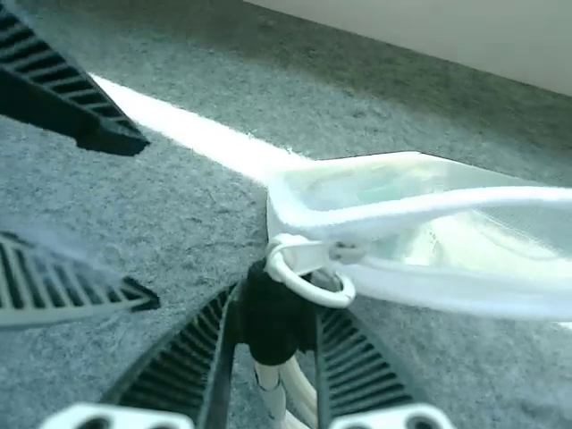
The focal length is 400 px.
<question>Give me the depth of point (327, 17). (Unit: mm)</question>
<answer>492 millimeters.</answer>
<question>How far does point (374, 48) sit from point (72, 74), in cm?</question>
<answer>41.9 centimeters.</answer>
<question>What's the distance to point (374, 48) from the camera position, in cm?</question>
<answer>46.9 centimeters.</answer>
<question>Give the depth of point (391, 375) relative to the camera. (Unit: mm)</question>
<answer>87 millimeters.</answer>
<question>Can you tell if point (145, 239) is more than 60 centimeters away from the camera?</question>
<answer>No.</answer>
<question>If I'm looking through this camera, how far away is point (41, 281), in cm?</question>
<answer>9.1 centimeters.</answer>
